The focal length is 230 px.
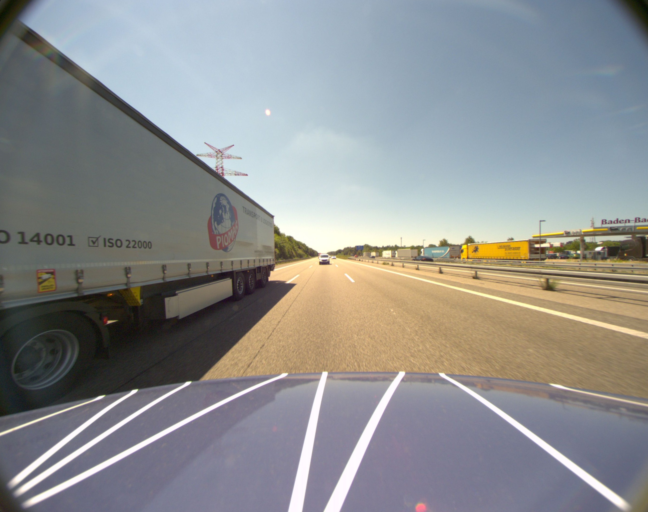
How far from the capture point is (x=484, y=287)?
9.96m

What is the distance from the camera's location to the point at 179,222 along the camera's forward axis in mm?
4856

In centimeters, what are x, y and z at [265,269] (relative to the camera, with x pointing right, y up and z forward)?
(-315, -56, 1206)

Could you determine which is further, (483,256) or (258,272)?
(483,256)

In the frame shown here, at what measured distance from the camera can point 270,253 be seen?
42.1 feet

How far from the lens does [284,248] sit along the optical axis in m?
67.2

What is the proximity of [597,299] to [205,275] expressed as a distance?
1180cm

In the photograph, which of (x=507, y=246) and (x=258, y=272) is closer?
(x=258, y=272)

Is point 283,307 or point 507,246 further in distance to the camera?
point 507,246

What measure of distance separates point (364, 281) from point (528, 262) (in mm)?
34424

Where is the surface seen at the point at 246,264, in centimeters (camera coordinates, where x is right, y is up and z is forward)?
(-300, -23, 866)

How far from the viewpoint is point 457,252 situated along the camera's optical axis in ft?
178

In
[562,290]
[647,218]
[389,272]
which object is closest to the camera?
[562,290]

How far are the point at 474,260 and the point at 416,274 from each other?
31.0m

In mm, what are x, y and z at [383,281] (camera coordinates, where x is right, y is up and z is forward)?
(3391, -1325, 13248)

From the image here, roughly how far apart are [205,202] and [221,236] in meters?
1.18

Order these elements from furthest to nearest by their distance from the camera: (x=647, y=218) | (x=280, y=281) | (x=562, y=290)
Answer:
(x=647, y=218) → (x=280, y=281) → (x=562, y=290)

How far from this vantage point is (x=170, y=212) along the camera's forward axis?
178 inches

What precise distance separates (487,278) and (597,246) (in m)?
71.8

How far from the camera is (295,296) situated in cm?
941

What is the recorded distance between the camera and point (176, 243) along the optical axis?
184 inches

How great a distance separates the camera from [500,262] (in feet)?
113

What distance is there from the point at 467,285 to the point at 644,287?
5134 millimetres
